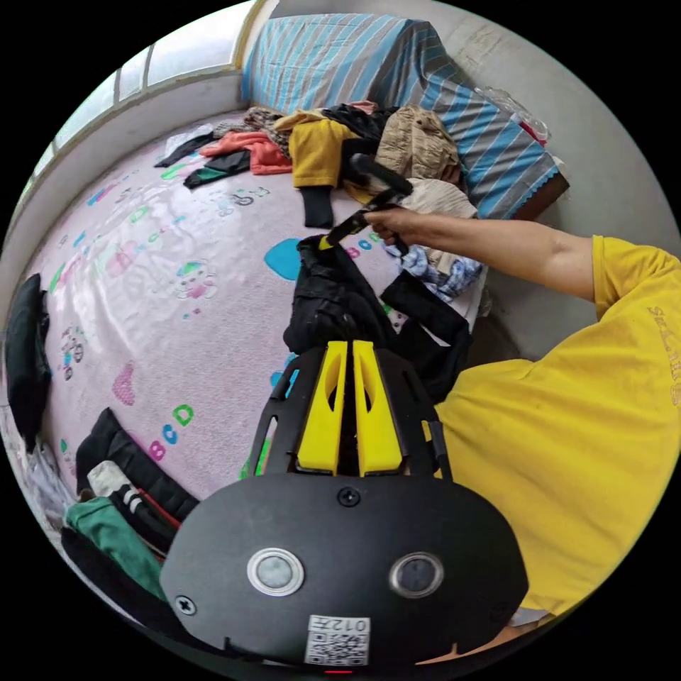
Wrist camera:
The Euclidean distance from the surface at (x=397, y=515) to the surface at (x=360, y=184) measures 81.4 cm.
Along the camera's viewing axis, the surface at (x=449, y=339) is 46.1 cm out.
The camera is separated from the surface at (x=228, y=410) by 30.6 cm.
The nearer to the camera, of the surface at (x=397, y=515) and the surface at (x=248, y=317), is the surface at (x=397, y=515).
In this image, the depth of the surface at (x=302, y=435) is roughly 7.1 cm.
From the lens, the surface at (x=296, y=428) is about 7.2 cm away.
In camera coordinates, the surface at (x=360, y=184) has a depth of 56.8 cm.
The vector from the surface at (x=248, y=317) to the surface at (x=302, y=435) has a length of 35.5 cm.
